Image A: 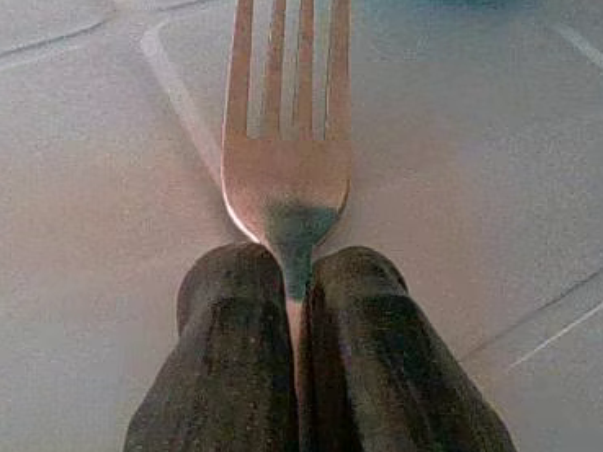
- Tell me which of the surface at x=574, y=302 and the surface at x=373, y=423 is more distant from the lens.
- The surface at x=574, y=302, it's more distant.
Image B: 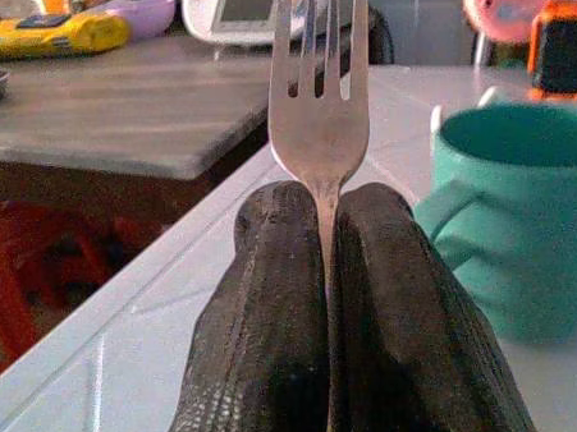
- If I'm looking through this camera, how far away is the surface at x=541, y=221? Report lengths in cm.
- It's roughly 18.2 centimeters from the lens.
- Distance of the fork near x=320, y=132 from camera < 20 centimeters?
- yes
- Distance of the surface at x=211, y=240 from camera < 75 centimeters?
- yes
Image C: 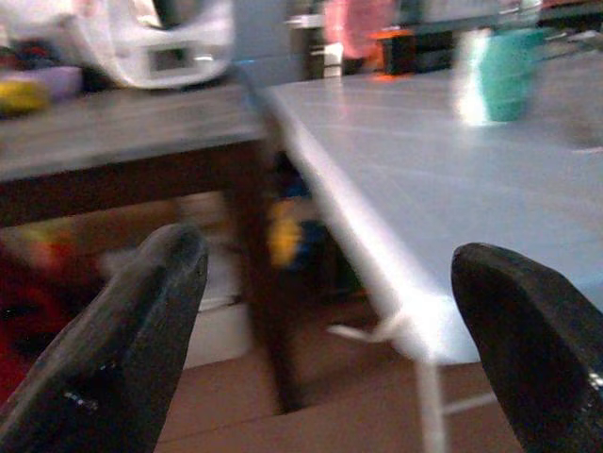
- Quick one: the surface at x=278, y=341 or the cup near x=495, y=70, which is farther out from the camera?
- It's the surface at x=278, y=341.
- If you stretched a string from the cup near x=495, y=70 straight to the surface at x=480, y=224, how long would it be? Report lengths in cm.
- 24.9 centimeters or so.
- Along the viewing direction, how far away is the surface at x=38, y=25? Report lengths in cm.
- Around 95.7 centimeters.
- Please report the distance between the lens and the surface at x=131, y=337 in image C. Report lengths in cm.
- Around 6.1 centimeters.
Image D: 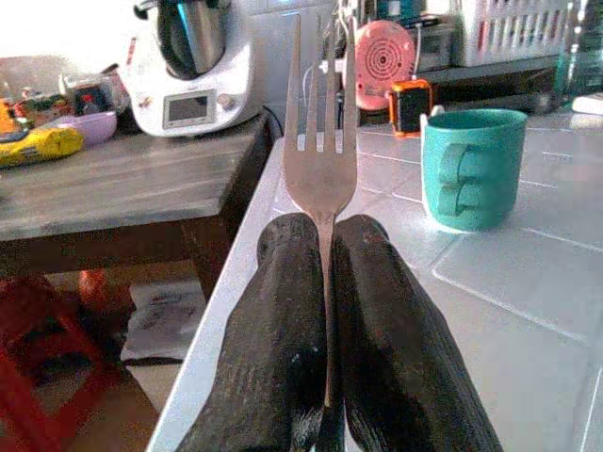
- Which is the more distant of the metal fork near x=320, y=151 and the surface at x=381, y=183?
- The surface at x=381, y=183 is further away.
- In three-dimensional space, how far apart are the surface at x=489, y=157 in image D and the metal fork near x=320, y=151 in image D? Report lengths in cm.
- Estimated: 20.5 centimeters.
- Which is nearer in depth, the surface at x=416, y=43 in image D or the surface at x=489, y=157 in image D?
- It's the surface at x=489, y=157 in image D.
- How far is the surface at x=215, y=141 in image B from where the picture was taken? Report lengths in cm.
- 49.5 centimeters from the camera.
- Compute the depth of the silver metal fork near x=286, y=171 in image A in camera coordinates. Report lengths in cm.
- I'd say 12.3 centimeters.
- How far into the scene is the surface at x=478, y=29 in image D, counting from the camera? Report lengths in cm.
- About 68.3 centimeters from the camera.
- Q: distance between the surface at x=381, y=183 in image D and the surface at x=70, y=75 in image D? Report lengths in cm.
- About 101.4 centimeters.
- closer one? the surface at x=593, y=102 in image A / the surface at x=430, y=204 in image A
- The surface at x=430, y=204 in image A is closest.
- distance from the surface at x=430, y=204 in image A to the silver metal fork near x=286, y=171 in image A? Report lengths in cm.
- Close to 2.7 centimeters.
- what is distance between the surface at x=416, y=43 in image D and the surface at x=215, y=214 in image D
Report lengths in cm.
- roughly 48.3 centimeters
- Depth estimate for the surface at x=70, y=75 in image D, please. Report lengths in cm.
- Maybe 105.6 centimeters.
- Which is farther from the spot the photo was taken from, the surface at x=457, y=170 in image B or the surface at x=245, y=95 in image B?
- The surface at x=245, y=95 in image B is further away.
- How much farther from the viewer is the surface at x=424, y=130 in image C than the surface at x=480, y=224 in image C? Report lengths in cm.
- Estimated 19.4 centimeters.
